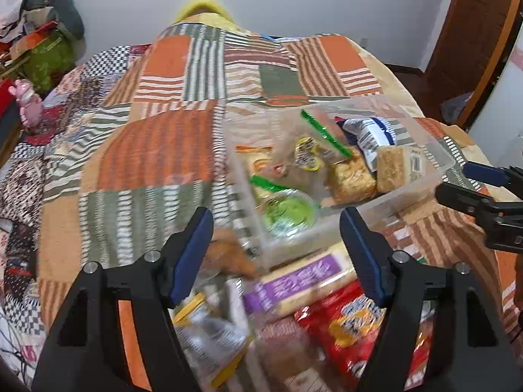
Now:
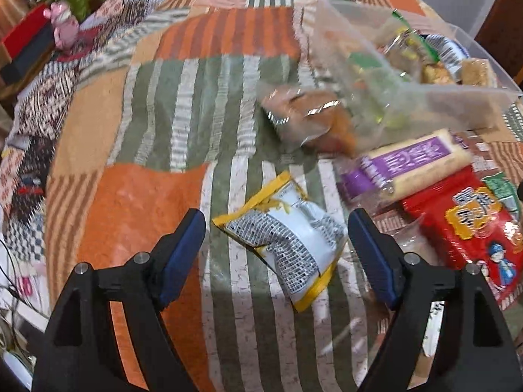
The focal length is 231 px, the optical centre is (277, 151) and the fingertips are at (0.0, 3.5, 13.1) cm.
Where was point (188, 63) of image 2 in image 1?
[122, 194]
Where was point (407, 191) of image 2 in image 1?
[294, 308]
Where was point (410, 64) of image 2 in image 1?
[314, 174]
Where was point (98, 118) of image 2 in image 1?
[64, 236]
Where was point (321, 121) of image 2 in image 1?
[220, 263]
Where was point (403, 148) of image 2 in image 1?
[293, 272]
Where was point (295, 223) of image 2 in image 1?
[198, 338]
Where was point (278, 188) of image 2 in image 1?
[193, 308]
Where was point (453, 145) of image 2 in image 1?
[345, 260]
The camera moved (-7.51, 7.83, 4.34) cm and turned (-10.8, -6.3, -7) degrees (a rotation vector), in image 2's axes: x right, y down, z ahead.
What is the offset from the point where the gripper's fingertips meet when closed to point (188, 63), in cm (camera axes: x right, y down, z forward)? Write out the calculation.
Same point in image 1: (122, 194)
Lens distortion: too large to triangulate
Depth by eye ~ 21.9 cm
Right of the camera ~ -9.5 cm
Down from the camera ~ -9.4 cm
Offset = (right, down, depth) - fingertips = (-9.5, -9.4, 21.9) - (0.0, 3.5, 13.1) = (-9.5, -12.9, 8.8) cm
Would the fingertips close on that exact spot? no
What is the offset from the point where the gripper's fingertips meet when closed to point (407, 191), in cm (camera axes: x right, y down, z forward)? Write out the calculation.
Same point in image 1: (294, 308)
Lens distortion: too large to triangulate
Depth by eye ~ 14.6 cm
Right of the camera ~ 9.4 cm
Down from the camera ~ 2.9 cm
Offset = (right, down, depth) - fingertips = (9.4, 2.9, 14.6) - (0.0, 3.5, 13.1) = (9.4, -0.6, 1.5) cm
Would the fingertips close on that exact spot? no
